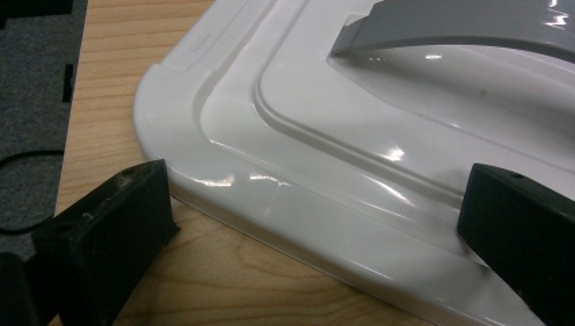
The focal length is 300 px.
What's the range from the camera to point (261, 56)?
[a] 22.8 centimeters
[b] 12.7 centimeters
b
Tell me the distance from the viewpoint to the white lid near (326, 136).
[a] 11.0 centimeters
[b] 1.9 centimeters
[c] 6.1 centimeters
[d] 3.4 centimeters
a
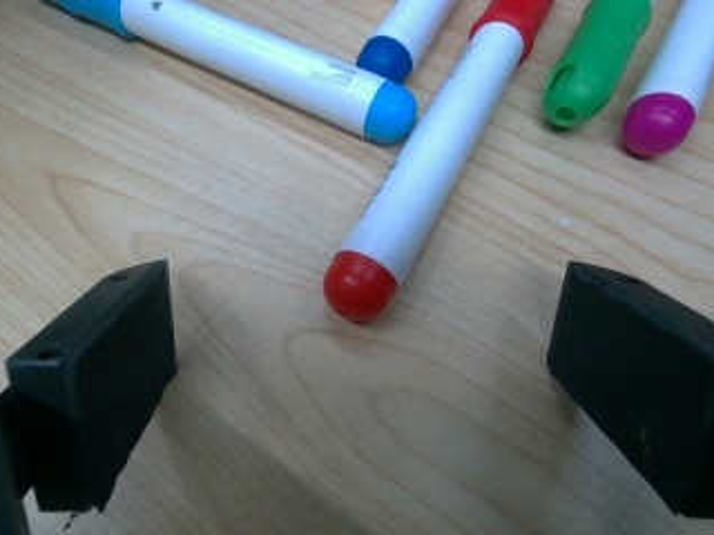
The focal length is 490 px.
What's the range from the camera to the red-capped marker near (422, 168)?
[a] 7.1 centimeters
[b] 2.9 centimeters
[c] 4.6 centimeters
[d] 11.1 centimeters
d
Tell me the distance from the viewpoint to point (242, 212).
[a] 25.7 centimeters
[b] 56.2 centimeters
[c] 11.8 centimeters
c
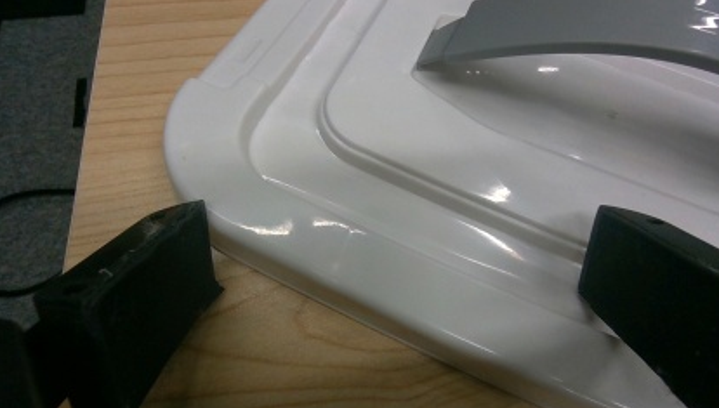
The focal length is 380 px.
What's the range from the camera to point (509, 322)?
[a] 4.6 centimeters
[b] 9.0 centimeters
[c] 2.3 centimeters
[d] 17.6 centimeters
b
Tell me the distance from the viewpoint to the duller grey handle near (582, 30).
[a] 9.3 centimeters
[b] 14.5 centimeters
a
